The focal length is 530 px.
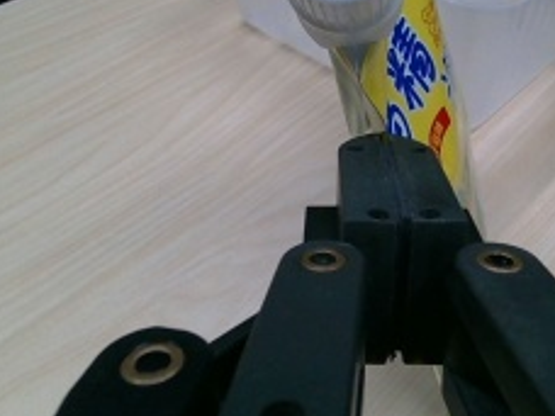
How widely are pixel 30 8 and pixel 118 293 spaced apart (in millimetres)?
311

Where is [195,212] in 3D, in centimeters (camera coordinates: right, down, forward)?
(-4.2, 0.2, 29.1)

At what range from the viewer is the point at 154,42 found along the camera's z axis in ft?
1.32

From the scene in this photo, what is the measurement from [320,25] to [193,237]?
18.8 cm

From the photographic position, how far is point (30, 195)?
1.030ft

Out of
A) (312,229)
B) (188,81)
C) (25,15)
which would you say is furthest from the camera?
(25,15)

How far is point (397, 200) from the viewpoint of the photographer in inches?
3.45

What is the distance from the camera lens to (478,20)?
9.12 inches

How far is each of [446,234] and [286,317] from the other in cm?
3.1

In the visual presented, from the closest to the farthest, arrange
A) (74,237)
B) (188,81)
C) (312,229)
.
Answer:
(312,229), (74,237), (188,81)

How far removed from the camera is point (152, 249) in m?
0.28

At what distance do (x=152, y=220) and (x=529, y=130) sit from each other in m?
0.22

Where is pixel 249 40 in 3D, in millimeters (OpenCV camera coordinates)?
(-20, -125, 391)

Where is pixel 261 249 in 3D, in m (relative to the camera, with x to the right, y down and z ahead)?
(-0.007, 0.020, 0.270)

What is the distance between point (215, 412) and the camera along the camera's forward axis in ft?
0.21

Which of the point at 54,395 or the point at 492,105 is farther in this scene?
the point at 492,105

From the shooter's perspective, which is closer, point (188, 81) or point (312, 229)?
point (312, 229)

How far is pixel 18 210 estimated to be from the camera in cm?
30.8

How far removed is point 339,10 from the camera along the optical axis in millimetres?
99

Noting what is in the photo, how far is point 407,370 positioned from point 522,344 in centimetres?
17.3

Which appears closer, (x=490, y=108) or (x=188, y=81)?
(x=490, y=108)

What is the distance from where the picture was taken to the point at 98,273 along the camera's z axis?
0.27 metres

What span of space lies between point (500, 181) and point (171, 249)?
0.18 metres
